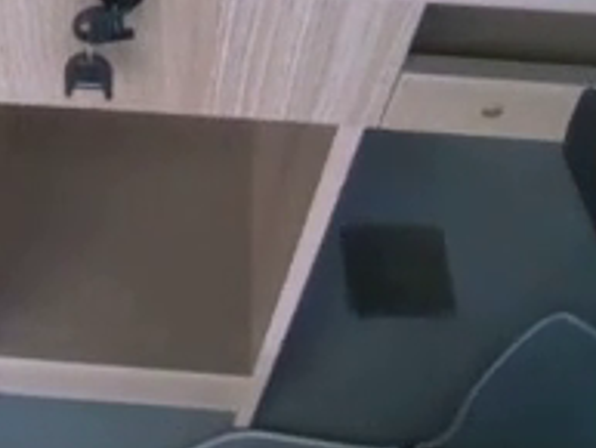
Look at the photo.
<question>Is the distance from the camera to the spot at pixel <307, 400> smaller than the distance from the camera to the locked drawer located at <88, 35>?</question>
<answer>No.</answer>
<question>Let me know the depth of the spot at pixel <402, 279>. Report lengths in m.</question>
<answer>About 1.156m.</answer>
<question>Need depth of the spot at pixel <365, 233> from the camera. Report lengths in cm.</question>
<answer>The spot at pixel <365, 233> sits about 117.8cm away.</answer>
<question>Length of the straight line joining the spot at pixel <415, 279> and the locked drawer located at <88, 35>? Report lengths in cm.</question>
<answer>The distance is about 74.7cm.</answer>
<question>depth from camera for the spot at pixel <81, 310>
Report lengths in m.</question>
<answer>Its depth is about 0.937m.</answer>
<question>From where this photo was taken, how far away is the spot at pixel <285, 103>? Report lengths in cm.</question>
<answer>Approximately 54.9cm.</answer>
